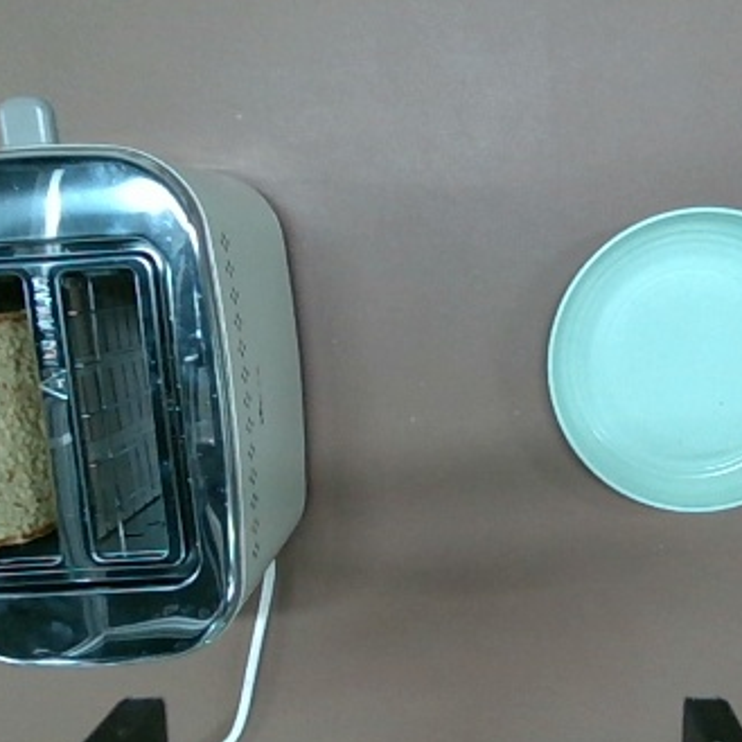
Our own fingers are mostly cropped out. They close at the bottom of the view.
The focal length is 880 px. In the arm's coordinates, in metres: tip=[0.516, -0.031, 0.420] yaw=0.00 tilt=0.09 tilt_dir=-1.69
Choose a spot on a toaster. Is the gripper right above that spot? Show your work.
Toaster: pixel (93, 400)
Where the gripper would land: (475, 363)
Offset right in the picture ≈ -0.180 m
Offset up in the picture ≈ 0.012 m (measured in the arm's xy plane; from this camera angle, the point appears below the landing spot)
Picture right, in the arm's axes = (cos(yaw), sin(yaw)) = (cos(0.00), sin(0.00)) = (1.000, 0.000)
Picture up, in the arm's axes = (-sin(yaw), cos(yaw)) = (0.000, 1.000)
Move = offset right × picture right + offset up × picture up = -0.180 × (1.000, 0.000) + 0.012 × (0.000, 1.000) = (-0.180, 0.012) m
New position = tip + move = (0.516, -0.031) + (-0.180, 0.012) = (0.336, -0.019) m
Distance to move = √((-0.180)² + 0.012²) = 0.180 m
Lined up (within 0.02 m)? 0.180 ≥ 0.02, so no
